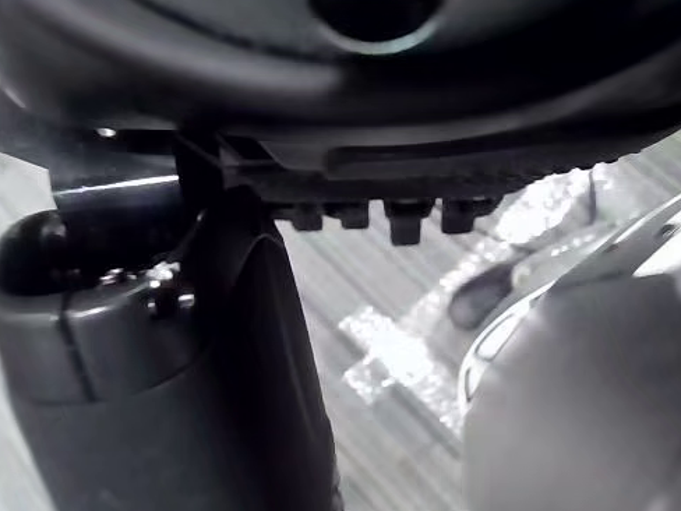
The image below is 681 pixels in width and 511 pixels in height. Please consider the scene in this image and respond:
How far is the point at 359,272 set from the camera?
0.626 meters

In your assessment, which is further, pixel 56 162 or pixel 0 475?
pixel 0 475

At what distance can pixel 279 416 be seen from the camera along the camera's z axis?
0.065m

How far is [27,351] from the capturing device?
0.155ft

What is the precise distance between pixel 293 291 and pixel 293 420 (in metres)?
0.023

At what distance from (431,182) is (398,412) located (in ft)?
1.911

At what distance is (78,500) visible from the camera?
5.3 centimetres

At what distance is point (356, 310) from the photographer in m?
0.624

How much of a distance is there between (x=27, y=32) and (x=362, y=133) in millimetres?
40

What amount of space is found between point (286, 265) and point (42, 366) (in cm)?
4.0

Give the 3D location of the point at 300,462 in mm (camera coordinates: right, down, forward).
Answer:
(-7, 35, 69)

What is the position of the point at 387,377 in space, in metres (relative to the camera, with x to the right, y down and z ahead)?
(0.068, 0.178, 0.606)

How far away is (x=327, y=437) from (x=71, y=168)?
6.5 centimetres

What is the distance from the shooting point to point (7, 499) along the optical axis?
71.8 cm

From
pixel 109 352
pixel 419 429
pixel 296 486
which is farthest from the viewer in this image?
pixel 419 429

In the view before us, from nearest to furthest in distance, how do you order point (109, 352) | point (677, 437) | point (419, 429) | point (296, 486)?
point (109, 352)
point (296, 486)
point (677, 437)
point (419, 429)

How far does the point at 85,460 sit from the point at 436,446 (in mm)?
610

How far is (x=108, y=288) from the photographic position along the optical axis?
48 millimetres

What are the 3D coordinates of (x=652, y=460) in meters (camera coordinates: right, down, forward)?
(0.124, 0.081, 0.165)

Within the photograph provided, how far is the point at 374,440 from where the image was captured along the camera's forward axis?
0.604 m

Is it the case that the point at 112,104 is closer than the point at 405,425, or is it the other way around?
the point at 112,104

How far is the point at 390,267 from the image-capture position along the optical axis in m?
0.617

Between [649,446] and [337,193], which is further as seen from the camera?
[649,446]
